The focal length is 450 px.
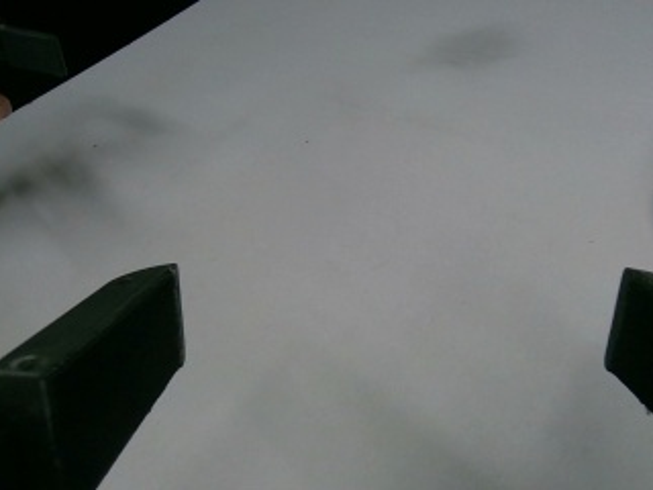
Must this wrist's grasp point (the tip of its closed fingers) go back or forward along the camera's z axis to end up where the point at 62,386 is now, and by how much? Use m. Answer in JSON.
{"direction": "back", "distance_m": 0.052}

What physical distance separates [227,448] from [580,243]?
16.5 cm

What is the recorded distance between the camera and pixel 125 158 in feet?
1.169

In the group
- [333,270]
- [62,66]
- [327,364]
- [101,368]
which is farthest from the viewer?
[62,66]

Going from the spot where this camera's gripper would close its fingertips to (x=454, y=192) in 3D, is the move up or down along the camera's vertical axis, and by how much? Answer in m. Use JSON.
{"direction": "up", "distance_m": 0.033}

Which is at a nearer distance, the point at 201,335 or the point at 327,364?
the point at 327,364

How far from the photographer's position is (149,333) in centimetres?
8.1

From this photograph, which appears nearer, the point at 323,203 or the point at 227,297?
the point at 227,297

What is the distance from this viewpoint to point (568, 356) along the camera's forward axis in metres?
0.153

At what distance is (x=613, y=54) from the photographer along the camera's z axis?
24.9cm

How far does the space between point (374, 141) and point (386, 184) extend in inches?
1.59

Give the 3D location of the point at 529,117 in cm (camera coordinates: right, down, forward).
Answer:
(11.2, -7.0, 23.8)

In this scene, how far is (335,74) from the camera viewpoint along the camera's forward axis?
0.337 m

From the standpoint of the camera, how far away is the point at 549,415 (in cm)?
14.4

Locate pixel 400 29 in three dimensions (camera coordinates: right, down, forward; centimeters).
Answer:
(6.0, -17.2, 34.9)

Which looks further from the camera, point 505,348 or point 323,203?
point 323,203

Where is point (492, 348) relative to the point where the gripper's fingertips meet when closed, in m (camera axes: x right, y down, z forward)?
(0.049, 0.033, 0.053)

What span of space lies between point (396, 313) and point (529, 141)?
0.119 metres

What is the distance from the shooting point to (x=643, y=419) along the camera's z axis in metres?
0.134

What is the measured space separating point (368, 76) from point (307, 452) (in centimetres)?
25.6

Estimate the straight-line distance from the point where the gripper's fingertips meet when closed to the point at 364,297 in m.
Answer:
0.089

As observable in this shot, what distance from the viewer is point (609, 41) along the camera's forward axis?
0.843 ft

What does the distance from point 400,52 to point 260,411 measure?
270mm

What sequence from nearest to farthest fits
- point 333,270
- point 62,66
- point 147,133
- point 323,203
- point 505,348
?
point 505,348 → point 333,270 → point 323,203 → point 62,66 → point 147,133

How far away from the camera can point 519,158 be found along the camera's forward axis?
221 mm

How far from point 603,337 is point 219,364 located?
0.512 ft

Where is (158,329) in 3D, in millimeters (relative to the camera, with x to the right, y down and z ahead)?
(-31, 16, 84)
